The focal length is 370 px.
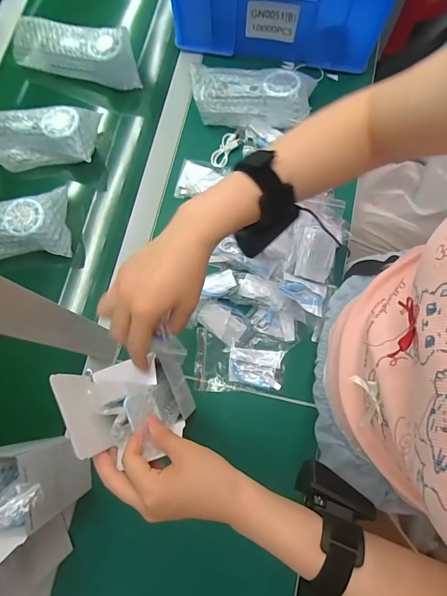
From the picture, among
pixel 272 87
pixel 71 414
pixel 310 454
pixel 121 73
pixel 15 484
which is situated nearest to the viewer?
pixel 71 414

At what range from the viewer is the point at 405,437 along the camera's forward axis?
23.7 centimetres

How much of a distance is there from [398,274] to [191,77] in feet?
1.48

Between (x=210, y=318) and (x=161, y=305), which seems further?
(x=210, y=318)

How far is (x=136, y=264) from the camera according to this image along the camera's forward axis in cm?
30.7

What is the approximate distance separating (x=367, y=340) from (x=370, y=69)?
56.3 cm

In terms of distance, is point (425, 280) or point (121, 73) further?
point (121, 73)

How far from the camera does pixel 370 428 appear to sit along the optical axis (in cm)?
31.5

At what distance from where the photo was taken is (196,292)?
1.047 feet

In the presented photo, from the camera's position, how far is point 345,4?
0.53 meters

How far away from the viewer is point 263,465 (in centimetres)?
47.3

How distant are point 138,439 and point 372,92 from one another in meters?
0.36

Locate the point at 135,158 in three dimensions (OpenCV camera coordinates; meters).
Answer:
(-0.144, -0.228, 0.602)

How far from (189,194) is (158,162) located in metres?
0.14

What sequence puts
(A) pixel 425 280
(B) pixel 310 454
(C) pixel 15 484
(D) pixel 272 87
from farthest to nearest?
(D) pixel 272 87
(B) pixel 310 454
(C) pixel 15 484
(A) pixel 425 280

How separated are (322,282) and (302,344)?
0.10 meters

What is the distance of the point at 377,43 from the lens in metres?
0.59

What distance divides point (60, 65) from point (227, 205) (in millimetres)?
506

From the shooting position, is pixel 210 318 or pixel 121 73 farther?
pixel 121 73

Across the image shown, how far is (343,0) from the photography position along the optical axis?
52.4 centimetres

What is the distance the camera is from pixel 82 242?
602 mm

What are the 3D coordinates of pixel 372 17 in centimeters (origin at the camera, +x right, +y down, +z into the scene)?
(22.1, -41.6, 54.5)

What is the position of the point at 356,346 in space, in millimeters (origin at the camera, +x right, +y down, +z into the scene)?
(121, 44, 335)
